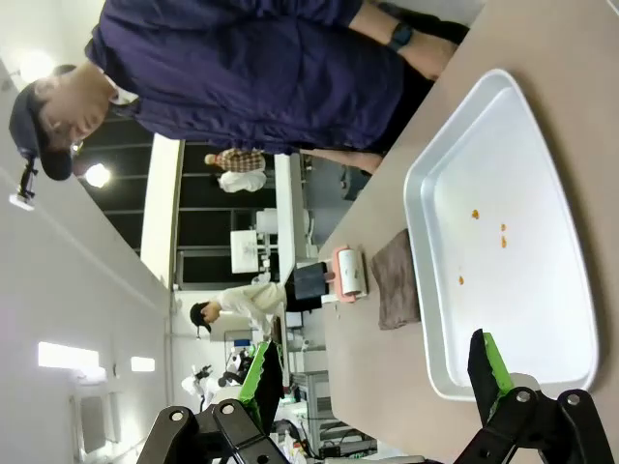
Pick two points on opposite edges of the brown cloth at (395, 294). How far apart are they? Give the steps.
Real size: about 15.8 cm
Edge pixels: (389, 243), (400, 325)
Size in the image = sqrt((400 - 389)^2 + (325 - 243)^2) = 83 px
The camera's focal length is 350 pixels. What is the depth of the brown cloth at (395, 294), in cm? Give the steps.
Depth = focal length * real size / size in the image = 350 * 15.8 / 83 = 66.6 cm
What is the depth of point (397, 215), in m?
0.638
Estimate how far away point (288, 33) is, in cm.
51.4
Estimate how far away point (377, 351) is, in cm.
73.5
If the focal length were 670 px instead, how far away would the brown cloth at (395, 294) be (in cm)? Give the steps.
Depth = focal length * real size / size in the image = 670 * 15.8 / 83 = 127.5 cm
